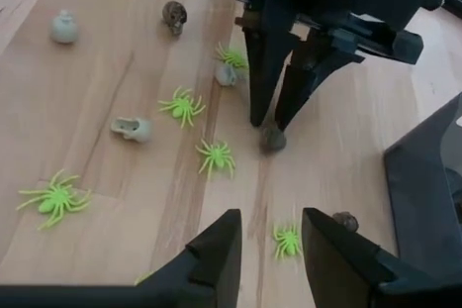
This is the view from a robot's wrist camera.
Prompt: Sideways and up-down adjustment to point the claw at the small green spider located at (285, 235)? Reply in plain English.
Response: The gripper is lined up with the small green spider located at (285, 235) once it moves 2.3 cm to the right and 6.9 cm down.

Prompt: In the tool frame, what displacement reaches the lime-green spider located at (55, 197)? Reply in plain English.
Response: Using the gripper's own axes, the move from the fingertips to the lime-green spider located at (55, 197) is 10.9 cm to the left, 2.2 cm down and 6.0 cm forward.

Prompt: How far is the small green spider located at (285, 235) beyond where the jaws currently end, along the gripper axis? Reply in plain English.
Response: Depth-wise, along the approach, the small green spider located at (285, 235) lies in front of the fingers by 9.8 cm.

